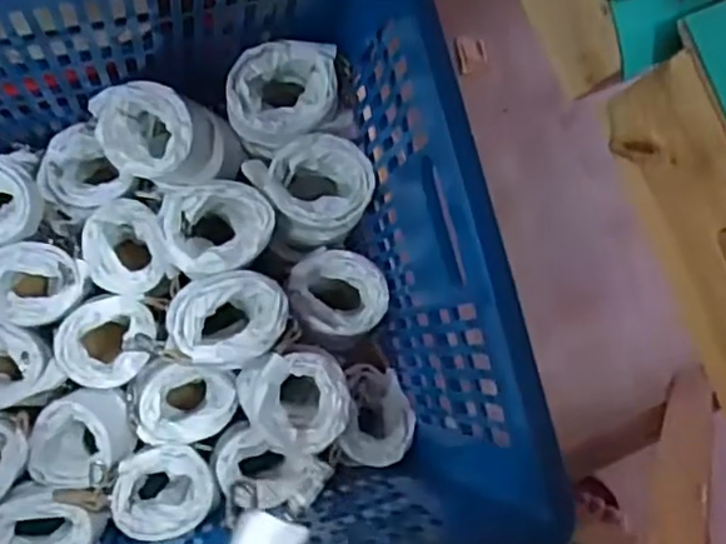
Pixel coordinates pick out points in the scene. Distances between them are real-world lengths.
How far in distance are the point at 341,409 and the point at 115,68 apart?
38.3 centimetres

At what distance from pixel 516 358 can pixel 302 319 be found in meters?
0.275

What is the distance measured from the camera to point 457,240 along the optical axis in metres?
0.594

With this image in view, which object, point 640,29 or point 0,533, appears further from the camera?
point 0,533

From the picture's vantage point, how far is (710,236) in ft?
0.895

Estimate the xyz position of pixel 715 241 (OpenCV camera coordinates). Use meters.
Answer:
(0.119, -0.010, 0.271)

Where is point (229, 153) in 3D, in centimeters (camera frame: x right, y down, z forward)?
(-13.3, -11.9, 75.9)

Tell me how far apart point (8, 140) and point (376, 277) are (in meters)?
0.418

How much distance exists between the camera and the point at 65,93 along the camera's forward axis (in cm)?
71.7

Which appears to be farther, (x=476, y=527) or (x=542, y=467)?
(x=476, y=527)

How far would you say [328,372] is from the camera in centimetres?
72.8

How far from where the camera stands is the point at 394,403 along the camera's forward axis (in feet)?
2.745

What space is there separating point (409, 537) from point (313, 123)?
372 millimetres

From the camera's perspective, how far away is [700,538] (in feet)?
1.484

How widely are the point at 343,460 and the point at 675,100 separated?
0.648m

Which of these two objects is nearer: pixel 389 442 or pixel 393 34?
pixel 393 34

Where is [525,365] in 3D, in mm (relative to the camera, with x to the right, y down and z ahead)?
(112, 65, 547)

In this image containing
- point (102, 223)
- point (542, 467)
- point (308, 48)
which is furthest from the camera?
point (102, 223)

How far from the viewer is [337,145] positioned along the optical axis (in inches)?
29.01

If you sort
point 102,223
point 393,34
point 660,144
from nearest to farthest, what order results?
1. point 660,144
2. point 393,34
3. point 102,223

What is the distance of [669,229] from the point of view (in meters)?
0.292

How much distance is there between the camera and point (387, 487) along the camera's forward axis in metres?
0.772

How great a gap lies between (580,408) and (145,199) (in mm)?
589
